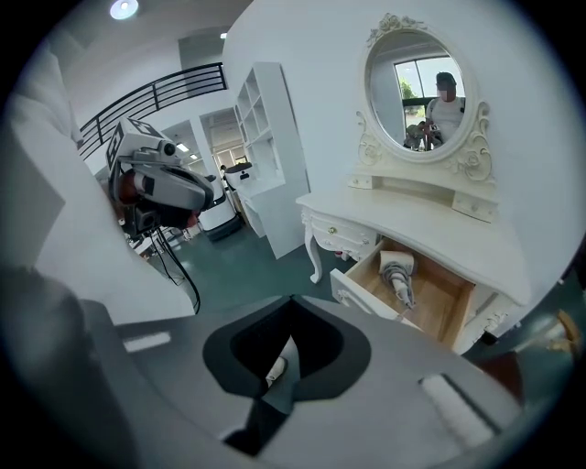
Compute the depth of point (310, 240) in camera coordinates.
It's 90.7 centimetres away.
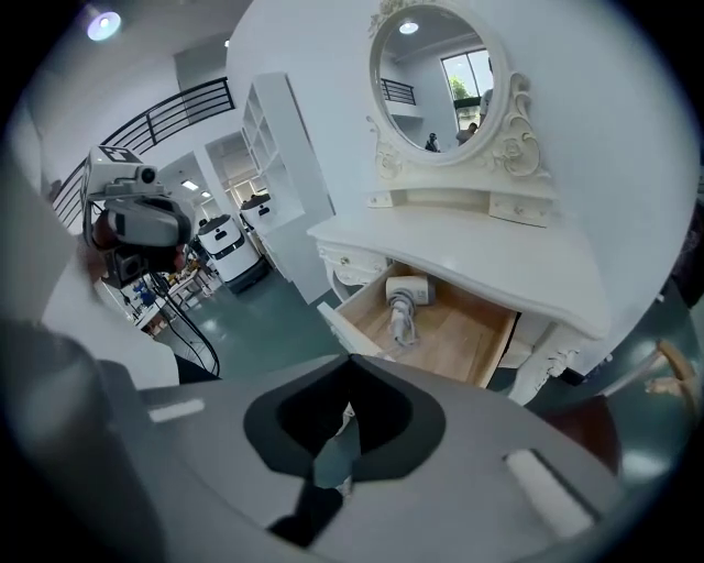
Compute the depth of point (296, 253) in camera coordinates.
It's 135.4 centimetres away.
